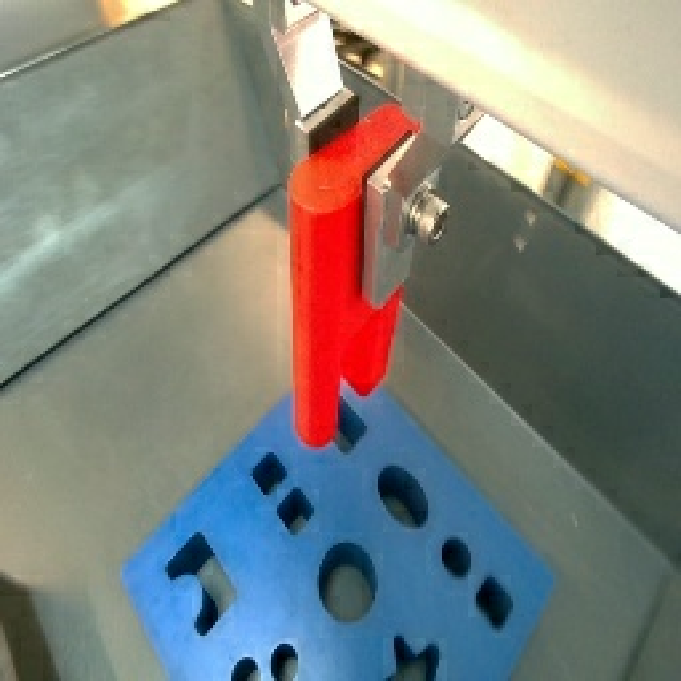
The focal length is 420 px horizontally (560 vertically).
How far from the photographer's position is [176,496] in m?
0.38

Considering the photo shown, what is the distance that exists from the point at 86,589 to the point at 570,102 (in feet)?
1.36

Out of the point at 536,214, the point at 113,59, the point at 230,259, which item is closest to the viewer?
the point at 536,214

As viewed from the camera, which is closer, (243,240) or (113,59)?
(113,59)

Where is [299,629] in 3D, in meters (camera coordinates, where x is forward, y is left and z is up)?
(0.288, 0.023, -0.151)

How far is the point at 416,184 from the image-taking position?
0.364 feet

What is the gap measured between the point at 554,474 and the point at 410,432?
15.2 centimetres

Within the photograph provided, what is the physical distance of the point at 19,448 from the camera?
40.3cm

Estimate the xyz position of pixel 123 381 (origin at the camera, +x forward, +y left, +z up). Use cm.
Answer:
(43.9, 22.2, -3.3)

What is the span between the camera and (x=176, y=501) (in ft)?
1.24

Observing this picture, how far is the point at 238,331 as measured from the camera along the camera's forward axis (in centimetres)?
47.0

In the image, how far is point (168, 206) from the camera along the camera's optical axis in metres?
0.50

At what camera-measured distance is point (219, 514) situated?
32.4 cm

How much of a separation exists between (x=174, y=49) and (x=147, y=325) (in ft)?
0.79

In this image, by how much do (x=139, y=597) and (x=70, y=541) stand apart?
0.372 feet

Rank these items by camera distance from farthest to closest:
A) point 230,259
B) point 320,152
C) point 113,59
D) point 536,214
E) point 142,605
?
point 230,259 > point 113,59 > point 536,214 > point 142,605 > point 320,152

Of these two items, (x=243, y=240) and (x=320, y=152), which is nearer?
(x=320, y=152)

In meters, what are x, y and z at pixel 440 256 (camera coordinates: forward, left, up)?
(0.436, -0.113, 0.066)

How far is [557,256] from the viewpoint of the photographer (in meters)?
0.35

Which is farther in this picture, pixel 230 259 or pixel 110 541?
pixel 230 259

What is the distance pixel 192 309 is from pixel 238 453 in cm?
18.9

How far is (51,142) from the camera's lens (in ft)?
1.36

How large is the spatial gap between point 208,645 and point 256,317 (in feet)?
0.87
